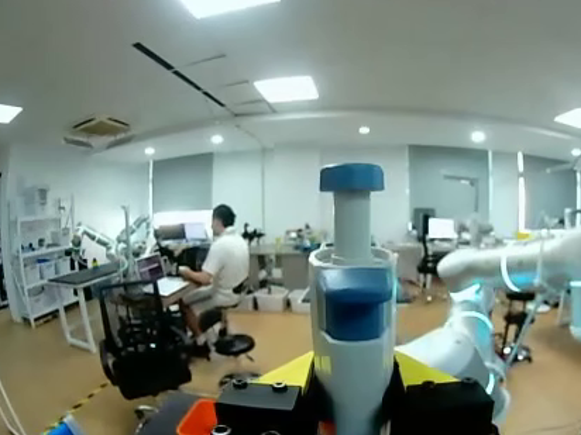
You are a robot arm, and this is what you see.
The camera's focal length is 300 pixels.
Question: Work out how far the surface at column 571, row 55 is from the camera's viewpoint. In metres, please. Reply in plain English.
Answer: Maybe 1.30 m.

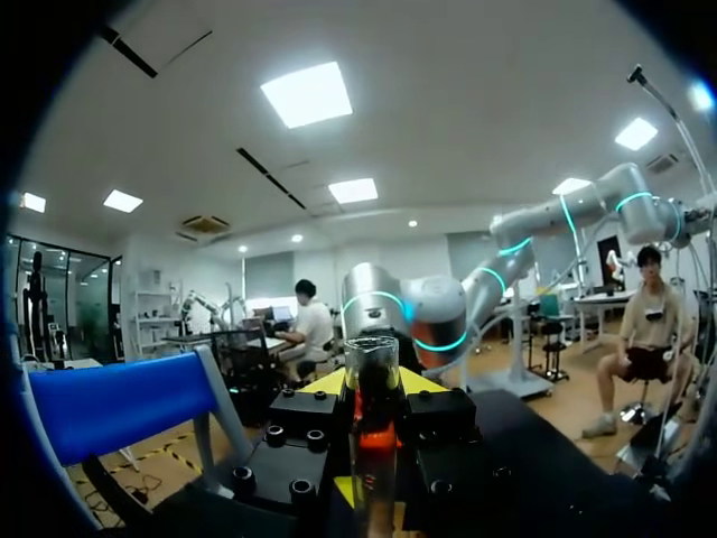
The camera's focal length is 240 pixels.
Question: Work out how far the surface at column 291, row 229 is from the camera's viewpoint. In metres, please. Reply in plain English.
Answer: Maybe 4.19 m.

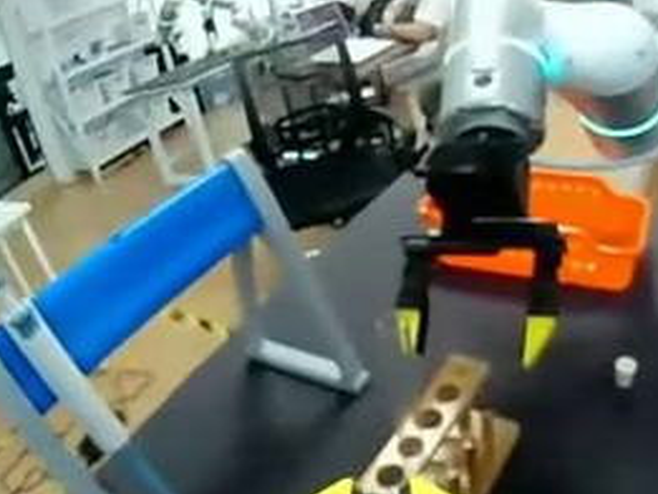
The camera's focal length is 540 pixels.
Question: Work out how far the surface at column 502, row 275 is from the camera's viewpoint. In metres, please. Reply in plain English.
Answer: Maybe 0.68 m.

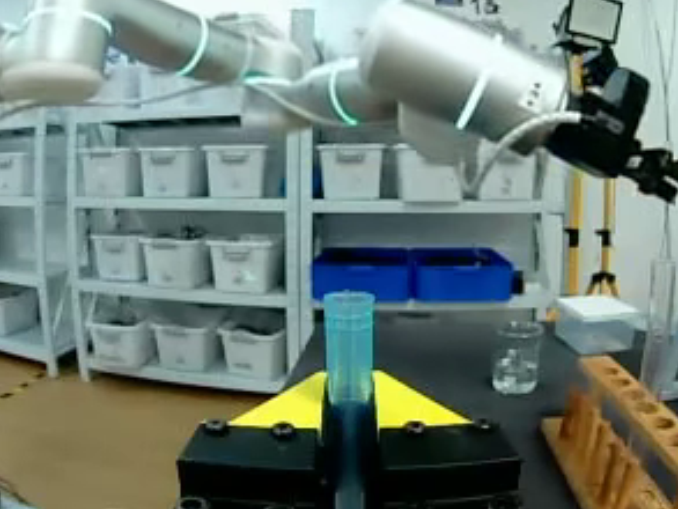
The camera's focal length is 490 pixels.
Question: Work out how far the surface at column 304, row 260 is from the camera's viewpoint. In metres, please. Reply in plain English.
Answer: Maybe 2.08 m.

